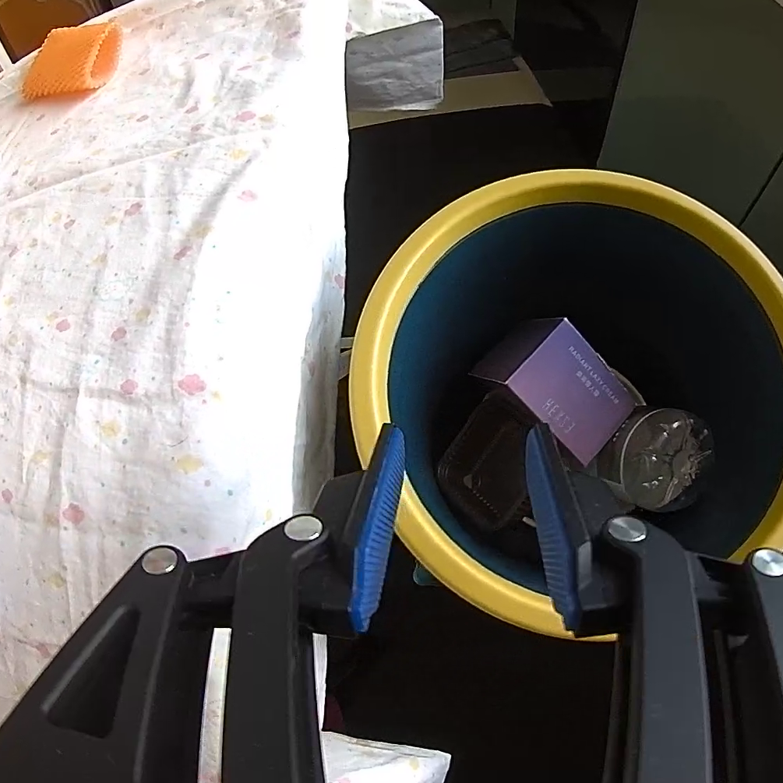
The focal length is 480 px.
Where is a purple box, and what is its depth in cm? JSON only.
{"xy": [552, 372], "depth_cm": 26.9}
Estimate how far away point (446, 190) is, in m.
1.091
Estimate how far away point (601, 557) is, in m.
0.074
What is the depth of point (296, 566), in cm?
6.7
